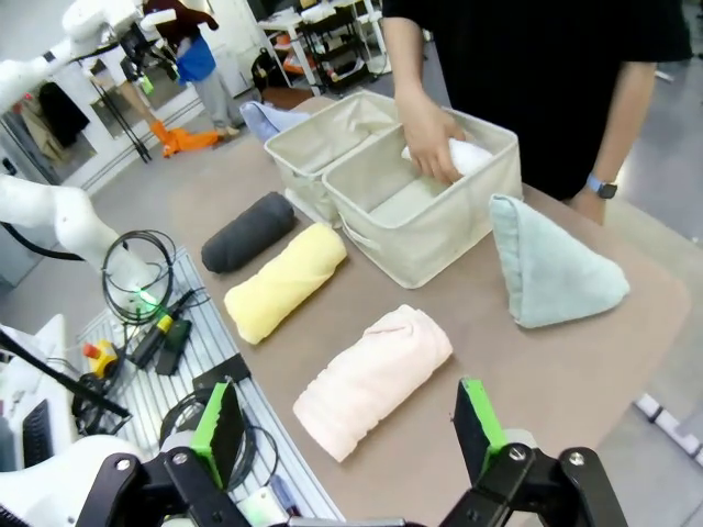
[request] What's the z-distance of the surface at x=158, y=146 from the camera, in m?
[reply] About 3.860 meters
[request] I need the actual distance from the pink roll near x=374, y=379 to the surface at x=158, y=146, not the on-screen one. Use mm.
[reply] About 4281 millimeters
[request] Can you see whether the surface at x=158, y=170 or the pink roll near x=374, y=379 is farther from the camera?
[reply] The surface at x=158, y=170
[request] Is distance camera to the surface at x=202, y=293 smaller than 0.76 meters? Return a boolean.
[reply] False
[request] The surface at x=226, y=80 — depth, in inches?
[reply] About 153.7 inches
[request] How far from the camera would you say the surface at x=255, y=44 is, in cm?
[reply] About 393.9 centimeters
